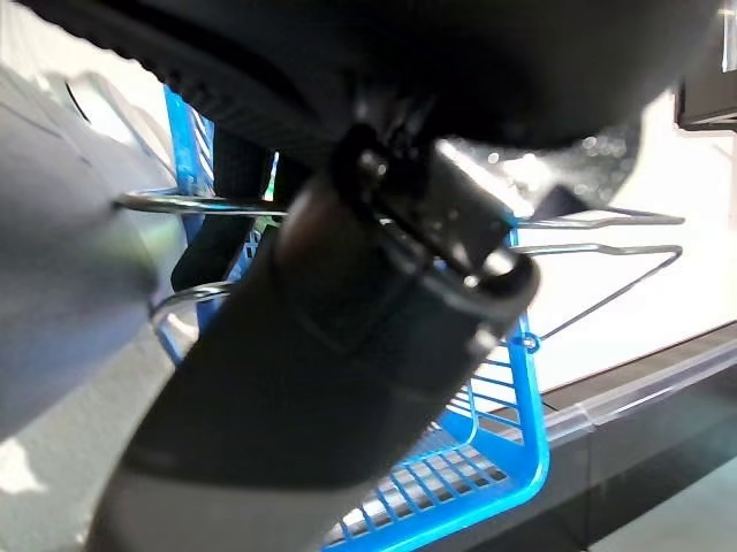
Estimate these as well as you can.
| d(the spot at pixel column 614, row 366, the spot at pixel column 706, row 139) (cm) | 64.4 |
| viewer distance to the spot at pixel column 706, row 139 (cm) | 89.2 |
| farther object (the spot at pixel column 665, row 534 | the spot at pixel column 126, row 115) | spot at pixel column 665, row 534 |
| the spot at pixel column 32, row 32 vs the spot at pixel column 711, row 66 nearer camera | spot at pixel column 32, row 32 |
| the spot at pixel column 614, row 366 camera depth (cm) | 87.7 |
